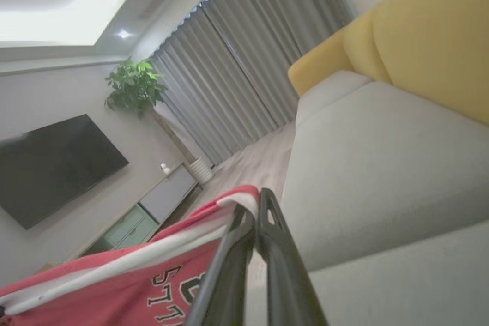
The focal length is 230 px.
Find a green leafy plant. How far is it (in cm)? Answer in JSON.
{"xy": [135, 87], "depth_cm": 288.0}
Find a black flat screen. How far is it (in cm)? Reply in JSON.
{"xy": [42, 169], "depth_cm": 189.9}
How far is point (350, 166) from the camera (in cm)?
61.3
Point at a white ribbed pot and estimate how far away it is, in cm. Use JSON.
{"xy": [201, 170], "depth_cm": 339.9}
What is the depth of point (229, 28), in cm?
314.5
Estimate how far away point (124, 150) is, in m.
2.740
